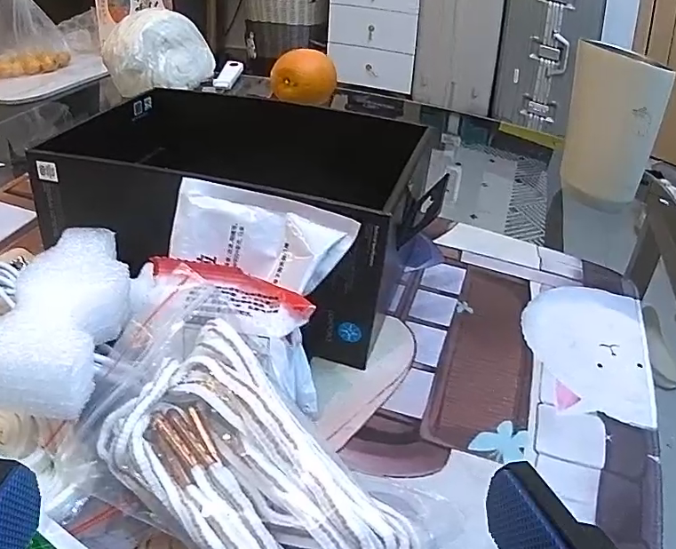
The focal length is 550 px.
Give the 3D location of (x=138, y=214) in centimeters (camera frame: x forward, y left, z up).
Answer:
(22.4, 8.5, 2.7)

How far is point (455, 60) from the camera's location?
5.972 feet

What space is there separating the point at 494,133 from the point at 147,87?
1.224 ft

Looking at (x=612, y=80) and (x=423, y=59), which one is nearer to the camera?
(x=612, y=80)

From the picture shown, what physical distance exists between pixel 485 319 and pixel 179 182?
16.0cm

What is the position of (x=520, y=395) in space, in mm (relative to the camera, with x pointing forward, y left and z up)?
(225, -80, -51)

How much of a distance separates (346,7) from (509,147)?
5.267 ft

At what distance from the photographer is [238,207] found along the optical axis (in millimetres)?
199

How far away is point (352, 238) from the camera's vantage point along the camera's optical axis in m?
0.193

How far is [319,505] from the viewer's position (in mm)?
133

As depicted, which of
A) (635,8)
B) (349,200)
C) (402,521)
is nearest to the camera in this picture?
(402,521)

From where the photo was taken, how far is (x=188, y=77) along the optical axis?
567 mm

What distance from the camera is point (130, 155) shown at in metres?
0.305

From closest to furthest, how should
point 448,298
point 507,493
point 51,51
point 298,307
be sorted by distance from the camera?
point 507,493, point 298,307, point 448,298, point 51,51

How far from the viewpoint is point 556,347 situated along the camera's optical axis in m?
0.254

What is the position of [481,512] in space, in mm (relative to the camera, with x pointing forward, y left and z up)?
(174, -52, -82)

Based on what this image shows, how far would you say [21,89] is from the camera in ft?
3.060

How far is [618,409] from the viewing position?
8.73 inches

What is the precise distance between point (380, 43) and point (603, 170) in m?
1.692

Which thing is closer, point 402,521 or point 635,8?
point 402,521

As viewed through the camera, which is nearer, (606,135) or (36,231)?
(36,231)

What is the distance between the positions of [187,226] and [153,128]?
6.03 inches

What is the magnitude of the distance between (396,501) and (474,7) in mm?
1870
